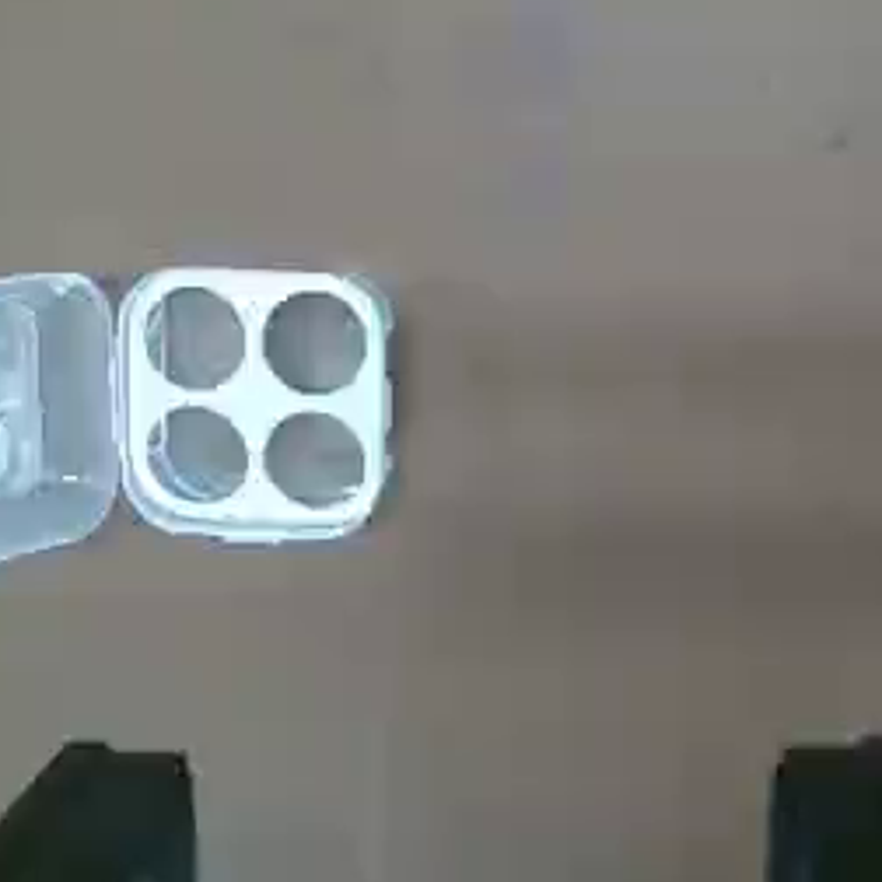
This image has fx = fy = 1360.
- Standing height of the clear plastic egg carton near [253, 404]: 3.2 cm
